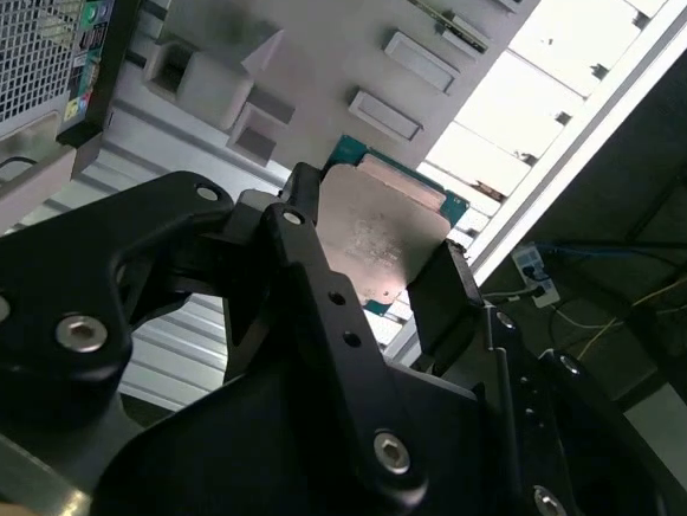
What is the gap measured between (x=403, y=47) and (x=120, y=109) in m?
0.23

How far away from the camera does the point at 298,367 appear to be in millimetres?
77

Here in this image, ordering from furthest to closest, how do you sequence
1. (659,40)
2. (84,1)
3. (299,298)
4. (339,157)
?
(659,40)
(84,1)
(339,157)
(299,298)

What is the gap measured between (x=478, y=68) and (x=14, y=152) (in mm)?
310

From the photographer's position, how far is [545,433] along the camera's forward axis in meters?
0.08

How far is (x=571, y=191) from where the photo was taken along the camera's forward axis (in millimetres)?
1242

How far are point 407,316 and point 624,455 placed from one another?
382mm

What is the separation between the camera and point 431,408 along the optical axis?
84 millimetres

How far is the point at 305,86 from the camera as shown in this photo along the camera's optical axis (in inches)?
13.64

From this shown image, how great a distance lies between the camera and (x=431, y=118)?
1.170 feet

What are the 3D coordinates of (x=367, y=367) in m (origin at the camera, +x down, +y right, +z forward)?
(0.017, 0.004, 0.074)

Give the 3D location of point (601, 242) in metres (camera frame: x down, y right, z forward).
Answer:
(-0.044, 0.710, 1.279)

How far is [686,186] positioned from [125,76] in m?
1.39

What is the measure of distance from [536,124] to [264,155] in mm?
214

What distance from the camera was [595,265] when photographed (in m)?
1.35

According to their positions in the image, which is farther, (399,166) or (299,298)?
(399,166)

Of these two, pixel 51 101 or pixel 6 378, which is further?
pixel 51 101

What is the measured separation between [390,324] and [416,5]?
0.959 ft

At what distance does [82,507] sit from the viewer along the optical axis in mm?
51

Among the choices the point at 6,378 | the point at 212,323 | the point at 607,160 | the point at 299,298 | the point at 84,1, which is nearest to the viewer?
the point at 6,378

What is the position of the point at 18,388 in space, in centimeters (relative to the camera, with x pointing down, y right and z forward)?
(1.5, -3.7, 5.3)

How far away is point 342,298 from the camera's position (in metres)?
0.09

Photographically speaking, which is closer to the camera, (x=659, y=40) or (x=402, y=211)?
(x=402, y=211)
